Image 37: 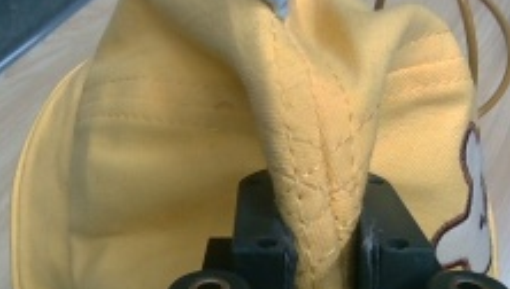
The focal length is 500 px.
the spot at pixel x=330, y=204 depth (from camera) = 89 mm
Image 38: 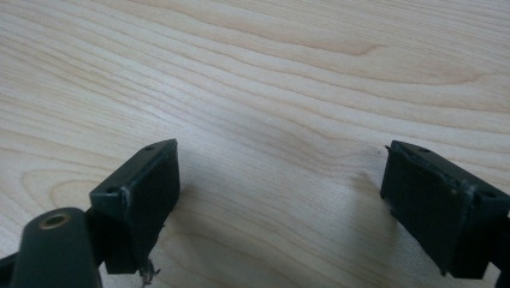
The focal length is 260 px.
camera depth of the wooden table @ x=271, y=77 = 129 mm
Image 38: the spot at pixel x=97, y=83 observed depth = 129 mm
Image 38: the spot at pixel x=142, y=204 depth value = 66 mm
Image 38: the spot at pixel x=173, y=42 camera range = 141 mm
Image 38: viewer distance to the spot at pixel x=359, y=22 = 147 mm
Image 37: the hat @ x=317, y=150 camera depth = 89 mm
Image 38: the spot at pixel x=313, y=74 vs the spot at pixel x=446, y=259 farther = the spot at pixel x=313, y=74
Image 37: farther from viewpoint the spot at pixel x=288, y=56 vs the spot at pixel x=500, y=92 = the spot at pixel x=500, y=92
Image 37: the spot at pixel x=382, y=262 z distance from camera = 77 mm
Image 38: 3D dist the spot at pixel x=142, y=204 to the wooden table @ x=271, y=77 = 87 mm
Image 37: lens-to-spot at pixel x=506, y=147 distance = 473 mm
